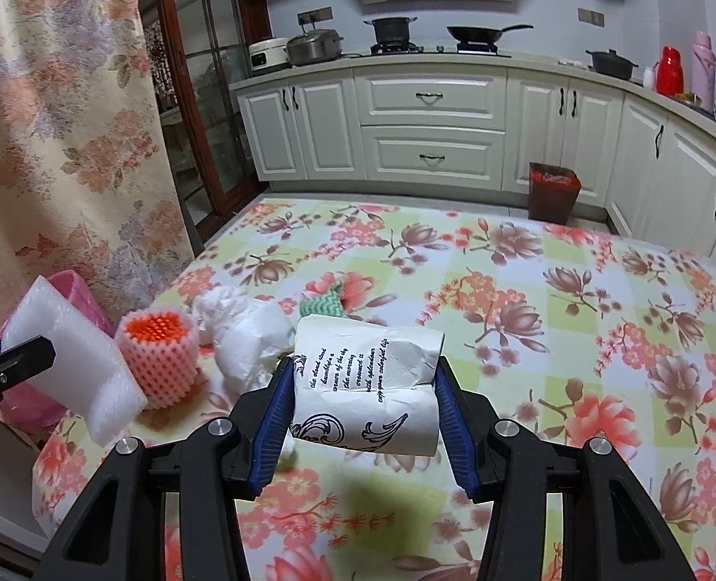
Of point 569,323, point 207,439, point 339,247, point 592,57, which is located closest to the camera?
point 207,439

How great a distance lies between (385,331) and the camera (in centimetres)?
11.9

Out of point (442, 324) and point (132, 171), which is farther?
point (132, 171)

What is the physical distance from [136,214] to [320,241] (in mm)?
451

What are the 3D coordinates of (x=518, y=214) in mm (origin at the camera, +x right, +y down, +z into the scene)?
(836, -394, 1521)

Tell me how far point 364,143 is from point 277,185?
2.351ft

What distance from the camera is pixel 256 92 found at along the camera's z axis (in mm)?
1579

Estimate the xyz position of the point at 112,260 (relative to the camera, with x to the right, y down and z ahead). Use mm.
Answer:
(-479, -56, 499)

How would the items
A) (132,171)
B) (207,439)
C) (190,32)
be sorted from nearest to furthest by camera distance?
(207,439) → (132,171) → (190,32)

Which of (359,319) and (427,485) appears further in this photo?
(359,319)

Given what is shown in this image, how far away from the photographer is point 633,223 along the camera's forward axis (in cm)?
99.7

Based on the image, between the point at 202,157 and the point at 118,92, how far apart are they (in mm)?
1433

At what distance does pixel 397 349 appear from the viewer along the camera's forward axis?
4.39 inches

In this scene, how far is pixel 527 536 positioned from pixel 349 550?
0.179 metres

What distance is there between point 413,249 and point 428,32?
6.181ft

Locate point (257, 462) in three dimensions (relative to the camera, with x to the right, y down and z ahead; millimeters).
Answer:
(-25, 43, 70)

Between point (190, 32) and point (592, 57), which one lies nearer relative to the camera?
point (592, 57)

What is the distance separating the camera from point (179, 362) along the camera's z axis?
238 millimetres

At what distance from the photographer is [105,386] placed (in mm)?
148

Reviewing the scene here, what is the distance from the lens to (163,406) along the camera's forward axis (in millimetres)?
248

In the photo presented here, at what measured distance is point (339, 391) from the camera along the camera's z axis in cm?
10.8

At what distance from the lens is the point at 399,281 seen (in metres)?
0.351

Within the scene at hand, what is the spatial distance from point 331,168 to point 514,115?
3.466ft
